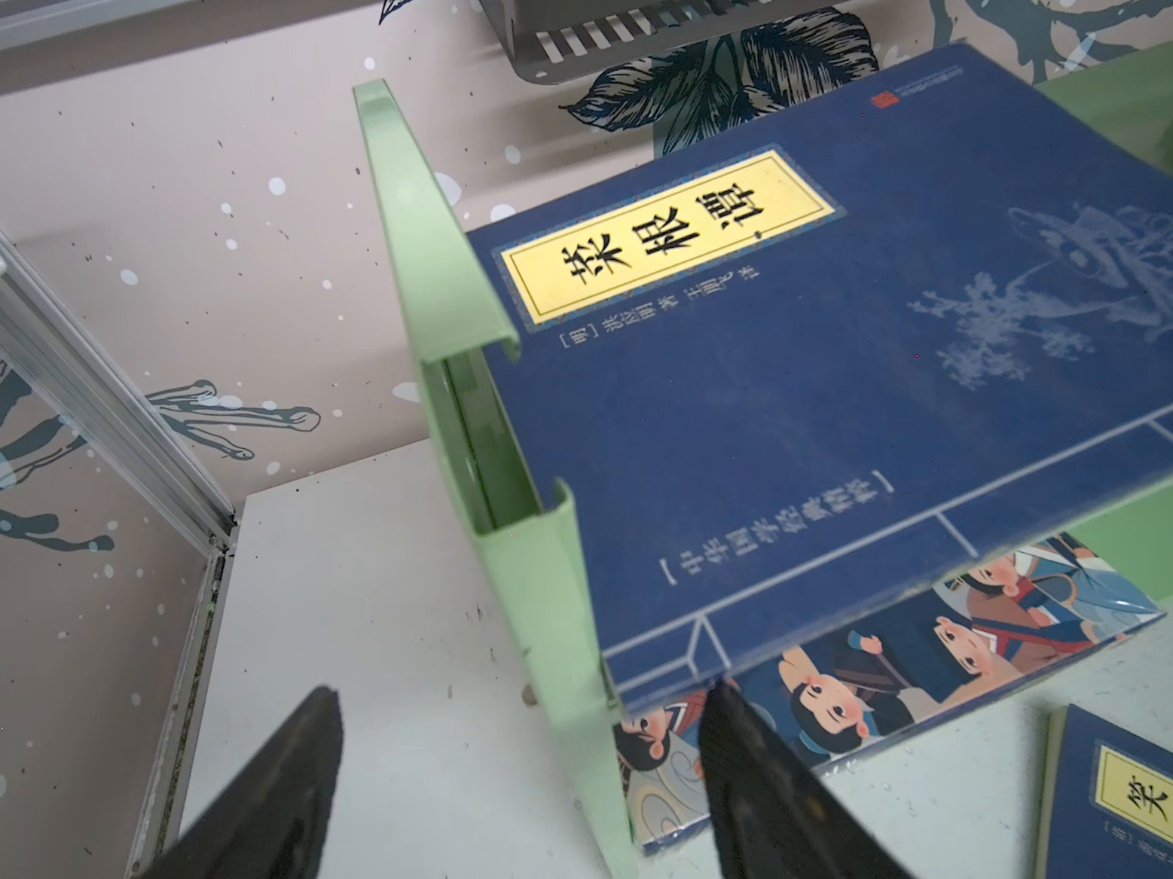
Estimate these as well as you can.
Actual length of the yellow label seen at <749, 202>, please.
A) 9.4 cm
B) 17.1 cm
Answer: A) 9.4 cm
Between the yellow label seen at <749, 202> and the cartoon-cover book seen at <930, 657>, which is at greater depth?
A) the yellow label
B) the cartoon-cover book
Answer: B) the cartoon-cover book
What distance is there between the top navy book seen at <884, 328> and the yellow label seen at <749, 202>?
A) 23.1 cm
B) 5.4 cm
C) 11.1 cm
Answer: B) 5.4 cm
